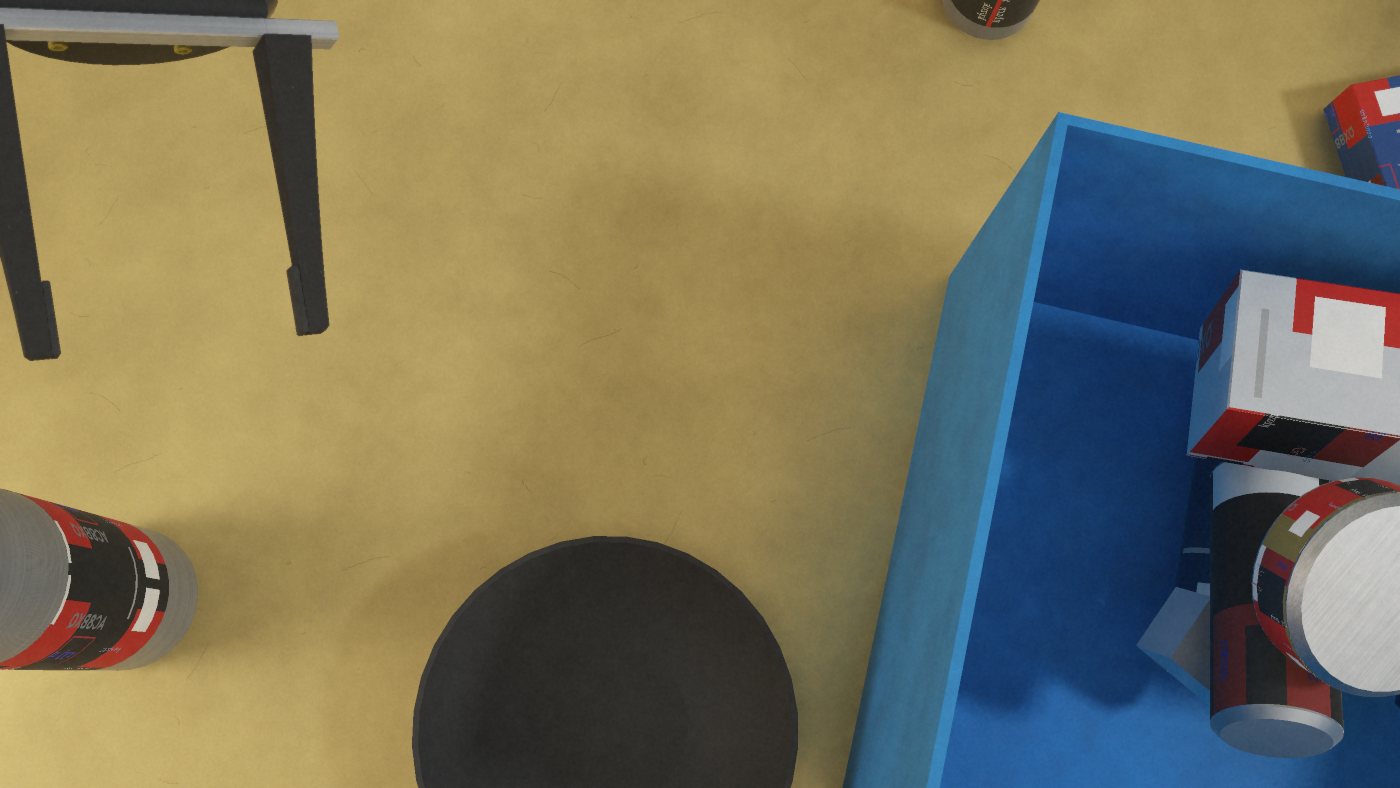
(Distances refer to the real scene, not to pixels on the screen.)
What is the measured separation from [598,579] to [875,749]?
0.547 ft

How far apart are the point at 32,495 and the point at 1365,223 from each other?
674mm

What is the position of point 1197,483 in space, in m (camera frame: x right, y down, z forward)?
(0.261, 0.047, 0.681)

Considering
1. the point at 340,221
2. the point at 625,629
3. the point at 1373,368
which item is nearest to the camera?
the point at 1373,368

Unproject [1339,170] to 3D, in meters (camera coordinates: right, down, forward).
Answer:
(0.372, -0.130, 0.756)

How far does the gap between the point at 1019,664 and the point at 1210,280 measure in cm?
22.2

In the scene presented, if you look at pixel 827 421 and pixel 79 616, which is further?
pixel 827 421

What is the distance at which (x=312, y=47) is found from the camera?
15.43 inches

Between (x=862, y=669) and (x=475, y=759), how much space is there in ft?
0.678

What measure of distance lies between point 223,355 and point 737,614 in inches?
12.66

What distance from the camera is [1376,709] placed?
27.08 inches

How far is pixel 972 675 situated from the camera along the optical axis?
0.689m

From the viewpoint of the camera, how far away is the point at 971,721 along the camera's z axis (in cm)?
68.4

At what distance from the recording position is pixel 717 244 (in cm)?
74.1

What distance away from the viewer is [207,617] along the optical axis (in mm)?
693

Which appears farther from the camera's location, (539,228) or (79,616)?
(539,228)

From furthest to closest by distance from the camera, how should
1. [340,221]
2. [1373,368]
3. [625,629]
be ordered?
1. [340,221]
2. [625,629]
3. [1373,368]

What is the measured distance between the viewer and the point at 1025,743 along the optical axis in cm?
68.2

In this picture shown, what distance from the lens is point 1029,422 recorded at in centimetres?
71.8

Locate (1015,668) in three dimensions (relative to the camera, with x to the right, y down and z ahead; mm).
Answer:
(168, 146, 690)

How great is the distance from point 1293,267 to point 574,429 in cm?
37.2

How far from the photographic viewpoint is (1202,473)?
0.679 metres

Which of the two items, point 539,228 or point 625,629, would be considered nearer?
point 625,629
